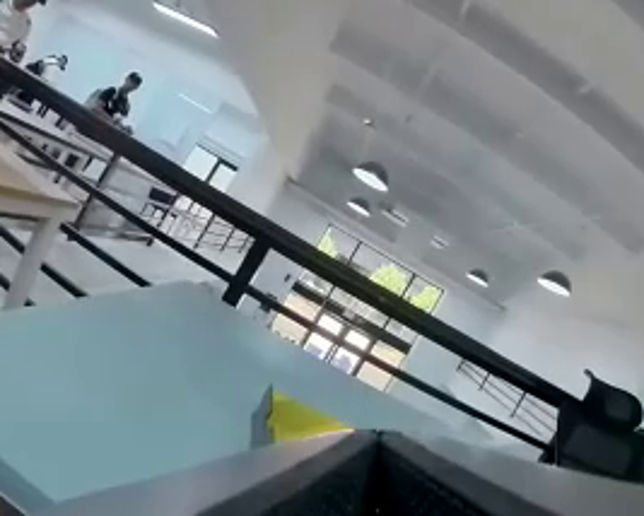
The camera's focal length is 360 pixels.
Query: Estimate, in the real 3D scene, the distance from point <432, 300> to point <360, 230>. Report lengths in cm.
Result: approximately 223.4 centimeters
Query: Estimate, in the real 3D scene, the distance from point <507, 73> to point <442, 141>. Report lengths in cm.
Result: approximately 175.2 centimeters
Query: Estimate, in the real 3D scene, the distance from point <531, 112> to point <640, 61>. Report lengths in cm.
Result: approximately 150.7 centimeters
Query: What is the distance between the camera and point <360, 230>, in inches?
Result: approximately 301.0 inches
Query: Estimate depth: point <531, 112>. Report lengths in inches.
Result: approximately 142.8 inches
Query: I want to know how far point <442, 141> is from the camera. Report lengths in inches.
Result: approximately 201.1 inches
